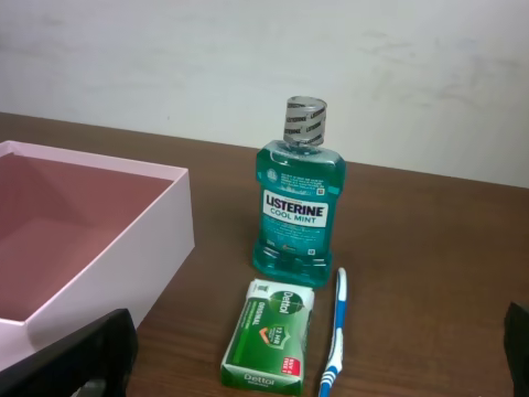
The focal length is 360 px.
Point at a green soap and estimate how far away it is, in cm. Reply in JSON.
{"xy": [263, 357], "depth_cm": 24.7}
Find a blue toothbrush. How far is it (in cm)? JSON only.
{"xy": [333, 369], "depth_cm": 26.1}
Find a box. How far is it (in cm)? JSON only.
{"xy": [75, 238], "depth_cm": 37.8}
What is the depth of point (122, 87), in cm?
63.0
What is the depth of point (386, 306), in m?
0.335
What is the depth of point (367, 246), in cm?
41.6
